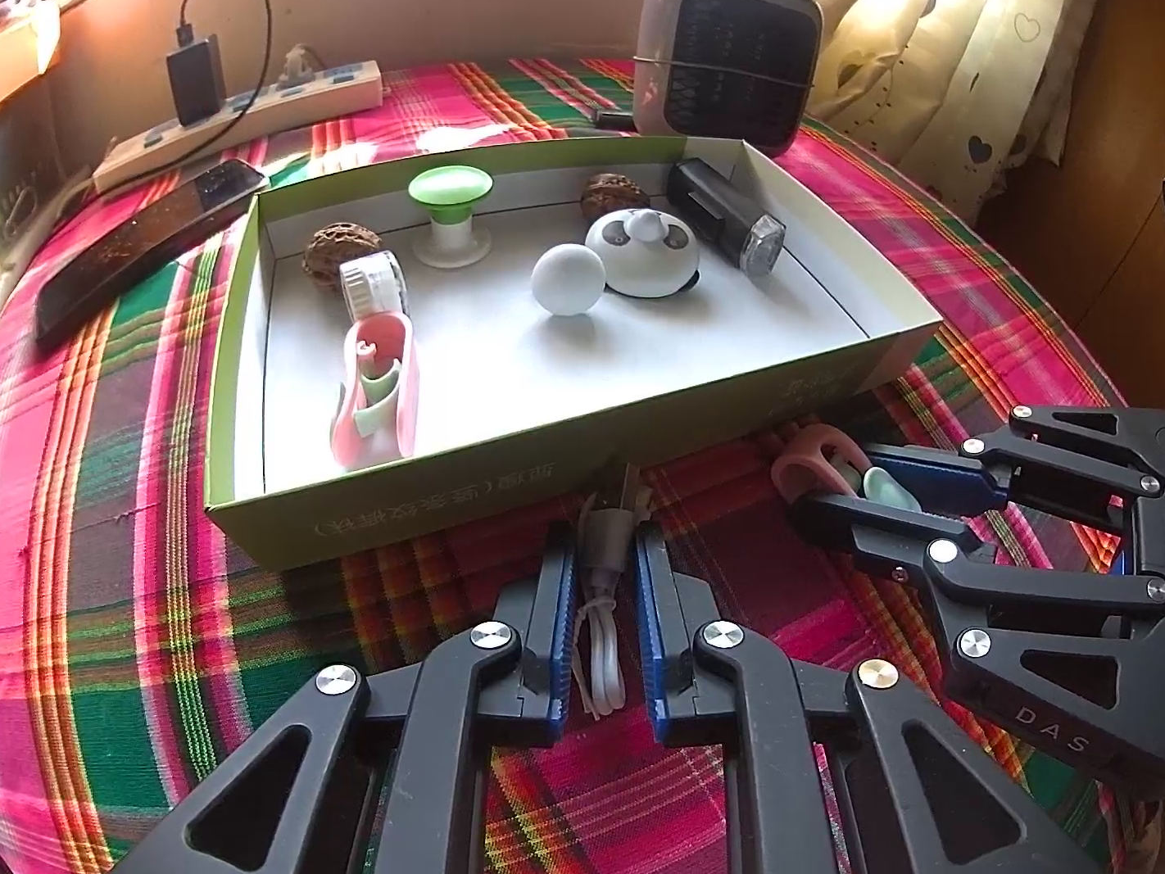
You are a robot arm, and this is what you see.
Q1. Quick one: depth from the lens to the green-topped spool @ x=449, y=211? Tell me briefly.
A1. About 17.3 centimetres from the camera.

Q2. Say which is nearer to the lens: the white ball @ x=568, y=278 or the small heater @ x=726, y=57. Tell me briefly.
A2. The white ball is nearer the lens.

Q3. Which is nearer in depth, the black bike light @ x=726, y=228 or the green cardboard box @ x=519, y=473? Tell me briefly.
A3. the green cardboard box

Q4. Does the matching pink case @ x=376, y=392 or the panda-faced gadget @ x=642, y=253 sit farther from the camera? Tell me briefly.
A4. The panda-faced gadget is the farther one.

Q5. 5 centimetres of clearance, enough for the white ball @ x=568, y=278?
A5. yes

